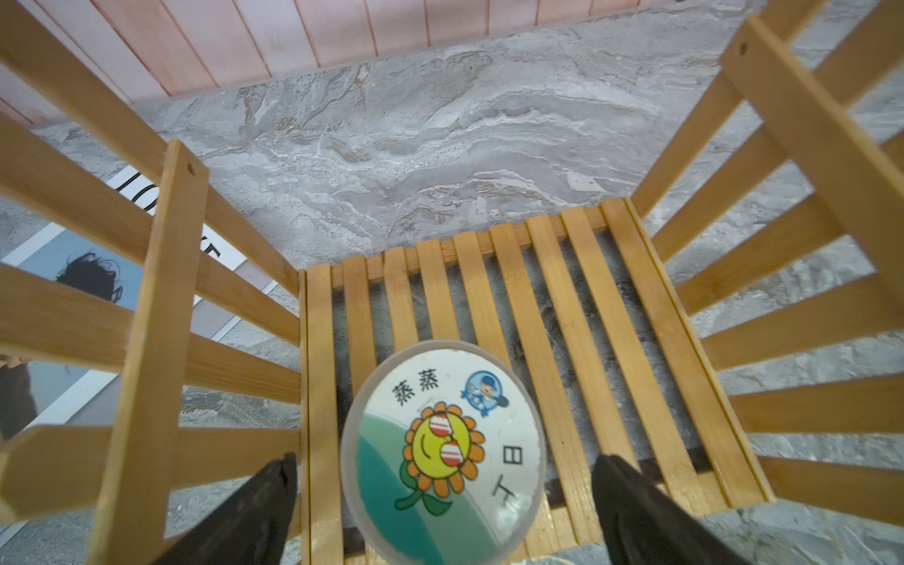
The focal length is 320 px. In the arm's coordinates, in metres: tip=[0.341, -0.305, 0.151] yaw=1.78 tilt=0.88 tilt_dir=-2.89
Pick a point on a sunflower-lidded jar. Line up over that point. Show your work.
Sunflower-lidded jar: at (444, 448)
Spot straight below the gripper: (448, 460)
Gap right in the picture ≈ -0.001 m
Gap up in the picture ≈ 0.004 m
Picture right, in the arm's axes = (cos(yaw), sin(yaw)) = (cos(1.78), sin(1.78)) = (-0.208, 0.978)
Picture up, in the arm's axes = (-sin(yaw), cos(yaw)) = (-0.978, -0.208)
Move = gap right × picture right + gap up × picture up = -0.001 × (-0.208, 0.978) + 0.004 × (-0.978, -0.208) = (-0.004, -0.002) m
Goal = tip + move = (0.341, -0.305) + (-0.004, -0.002) = (0.337, -0.307) m
Length of the move = √((-0.004)² + (-0.002)²) = 0.004 m
Lined up before the move (within 0.02 m)? 0.004 < 0.02, so yes
